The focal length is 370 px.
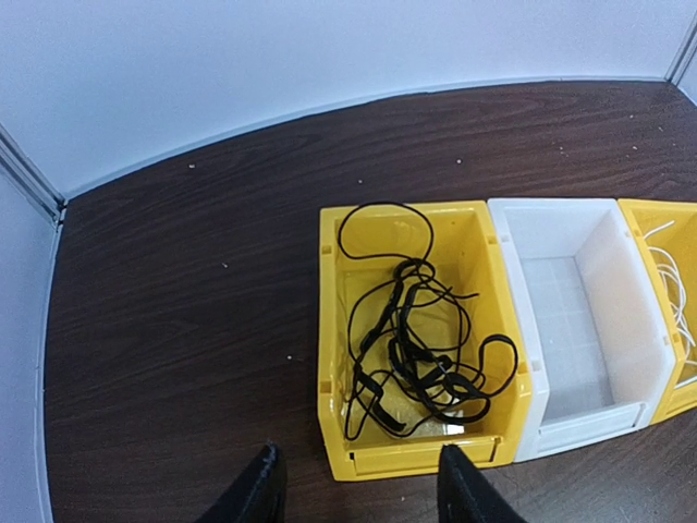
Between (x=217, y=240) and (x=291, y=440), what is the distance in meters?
0.203

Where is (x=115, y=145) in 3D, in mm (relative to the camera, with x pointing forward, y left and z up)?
(396, 323, 170)

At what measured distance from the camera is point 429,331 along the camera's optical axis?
0.933 ft

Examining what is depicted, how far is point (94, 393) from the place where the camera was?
271mm

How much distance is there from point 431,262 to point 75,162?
0.480 metres

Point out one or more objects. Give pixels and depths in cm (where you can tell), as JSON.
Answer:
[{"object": "tangled black cables", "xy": [408, 349]}, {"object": "white bin", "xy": [566, 327], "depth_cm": 28.0}]

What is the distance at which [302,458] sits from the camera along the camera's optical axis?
0.807 feet

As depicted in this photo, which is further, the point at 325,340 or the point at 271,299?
the point at 271,299

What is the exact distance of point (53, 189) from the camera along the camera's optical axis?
1.304 ft

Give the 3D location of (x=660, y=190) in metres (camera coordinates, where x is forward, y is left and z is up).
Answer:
(0.354, -0.390, 0.107)

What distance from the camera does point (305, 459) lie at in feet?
0.805

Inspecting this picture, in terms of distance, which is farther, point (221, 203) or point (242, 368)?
point (221, 203)

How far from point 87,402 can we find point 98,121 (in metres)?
0.333

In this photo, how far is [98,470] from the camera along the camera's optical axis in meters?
0.236

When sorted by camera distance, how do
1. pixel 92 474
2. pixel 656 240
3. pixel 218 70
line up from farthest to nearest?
pixel 218 70, pixel 656 240, pixel 92 474

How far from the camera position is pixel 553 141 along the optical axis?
0.394 m

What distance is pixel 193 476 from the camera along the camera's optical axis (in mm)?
238

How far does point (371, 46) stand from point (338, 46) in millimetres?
43
